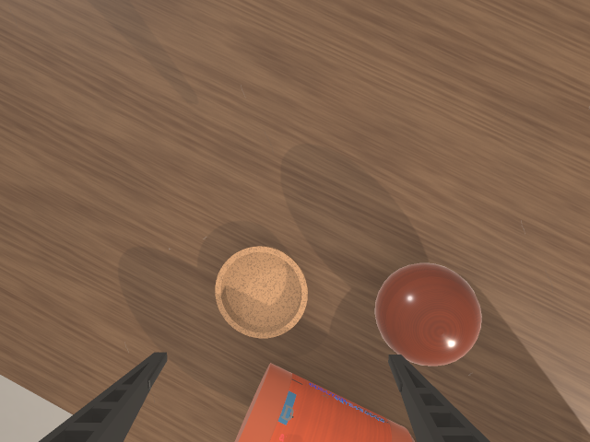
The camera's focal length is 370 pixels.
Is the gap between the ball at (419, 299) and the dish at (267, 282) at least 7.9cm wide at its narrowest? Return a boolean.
False
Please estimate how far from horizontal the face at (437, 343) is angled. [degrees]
Around 12 deg
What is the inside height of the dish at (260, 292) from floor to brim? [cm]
Around 0.8cm
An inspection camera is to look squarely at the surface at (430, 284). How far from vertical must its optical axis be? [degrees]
Around 50 deg
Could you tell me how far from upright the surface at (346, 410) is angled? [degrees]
Around 6 deg
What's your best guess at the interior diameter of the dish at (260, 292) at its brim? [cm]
Around 5.3cm
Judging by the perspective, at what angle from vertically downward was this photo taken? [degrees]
Around 8 deg
